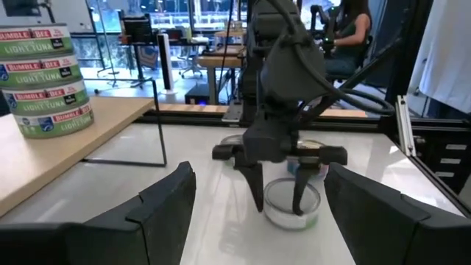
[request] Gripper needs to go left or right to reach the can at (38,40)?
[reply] Left.
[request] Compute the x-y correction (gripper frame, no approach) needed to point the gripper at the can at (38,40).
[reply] 8.9 in to the left / 2.5 in up.
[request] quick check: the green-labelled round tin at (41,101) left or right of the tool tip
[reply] Left.
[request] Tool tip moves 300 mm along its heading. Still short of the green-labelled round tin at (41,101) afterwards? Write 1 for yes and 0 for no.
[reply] 0
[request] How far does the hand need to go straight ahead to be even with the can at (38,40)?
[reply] 6.9 in.
